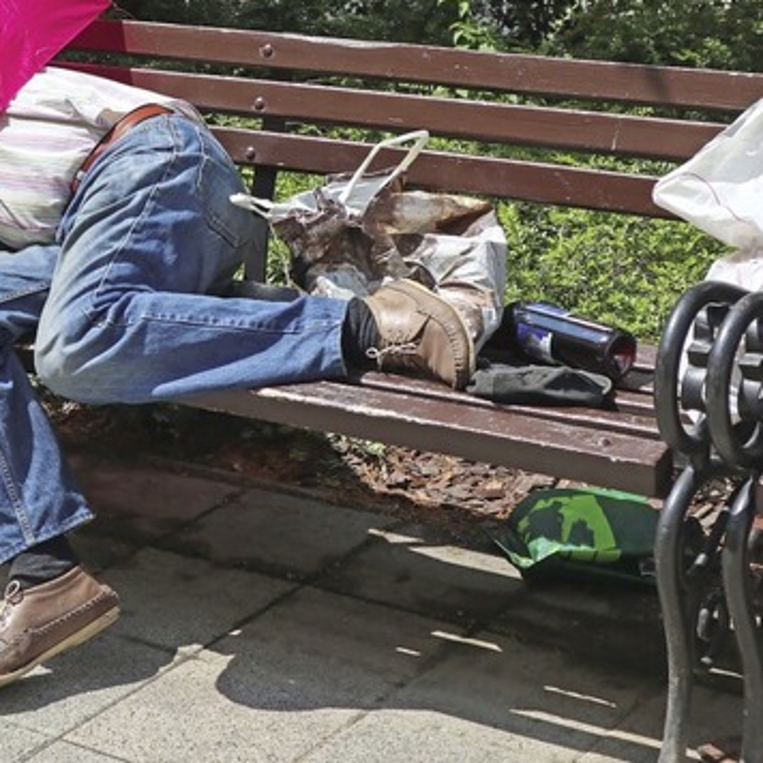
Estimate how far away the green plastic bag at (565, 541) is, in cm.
439.5
